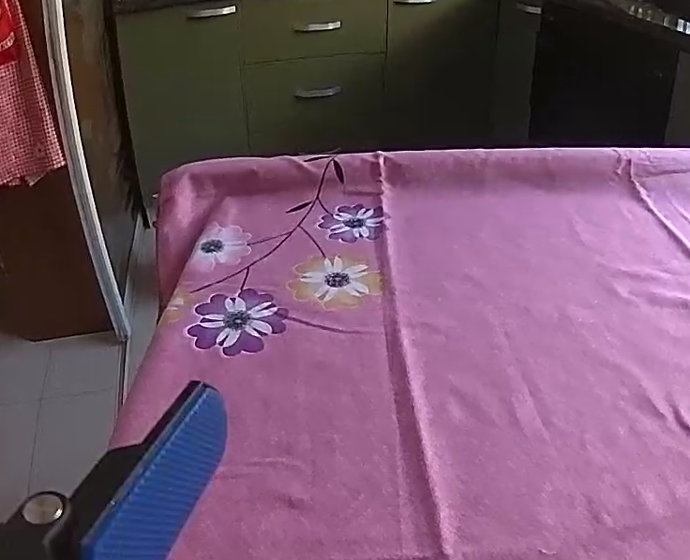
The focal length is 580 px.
Can you tell how far the pink cloth-covered tabletop located at (517,363) is from the camera?
Answer: It's 35.9 cm away.
Along the viewing direction, how far away is pixel (107,12)?
Answer: Maybe 156.9 cm.
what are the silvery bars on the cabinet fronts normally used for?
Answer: they're handles for pulling the drawers and doors open.
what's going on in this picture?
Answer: a gripper with a blue pad reaches in from the lower left over a table covered with a pink flowery cloth, with green kitchen cabinets behind it.
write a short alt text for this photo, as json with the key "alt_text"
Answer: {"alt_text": "a pink floral cloth spread over a table in a kitchen, with a blue and black gripper finger in the corner"}
Which one's further back, pixel (78,12) or pixel (230,432)?
Answer: Pixel (78,12), by depth.
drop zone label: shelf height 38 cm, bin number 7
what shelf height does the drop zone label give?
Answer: 38 cm
